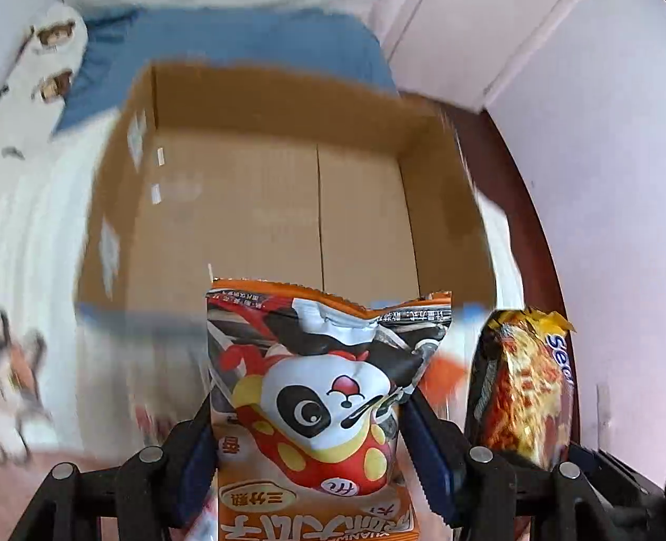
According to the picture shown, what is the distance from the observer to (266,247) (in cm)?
32.2

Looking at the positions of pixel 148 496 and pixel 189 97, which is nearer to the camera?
pixel 148 496

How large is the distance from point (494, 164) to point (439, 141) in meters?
1.772

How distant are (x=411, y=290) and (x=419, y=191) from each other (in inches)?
4.74

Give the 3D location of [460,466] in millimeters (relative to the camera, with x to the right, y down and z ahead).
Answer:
(34, 49, 67)

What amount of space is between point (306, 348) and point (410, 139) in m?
0.372

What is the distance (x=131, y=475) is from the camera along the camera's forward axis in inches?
2.20

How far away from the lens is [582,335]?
4.350 feet

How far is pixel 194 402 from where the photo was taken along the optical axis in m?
0.261

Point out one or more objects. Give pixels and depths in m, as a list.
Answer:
- open cardboard box (258, 210): 0.331 m
- blue cover (233, 37): 0.916 m
- orange panda snack packet (317, 421): 0.083 m

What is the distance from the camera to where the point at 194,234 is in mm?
298

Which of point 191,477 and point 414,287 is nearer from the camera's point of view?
point 191,477

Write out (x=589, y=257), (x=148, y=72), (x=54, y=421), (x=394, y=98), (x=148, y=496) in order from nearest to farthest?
(x=148, y=496) < (x=54, y=421) < (x=148, y=72) < (x=394, y=98) < (x=589, y=257)

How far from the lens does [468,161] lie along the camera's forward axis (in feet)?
5.570

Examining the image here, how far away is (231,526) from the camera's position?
0.240 ft

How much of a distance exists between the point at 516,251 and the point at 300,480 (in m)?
1.797

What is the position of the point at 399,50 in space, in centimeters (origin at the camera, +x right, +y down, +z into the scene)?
(37.9, -122.6, 148.1)

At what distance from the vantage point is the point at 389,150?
41.0cm
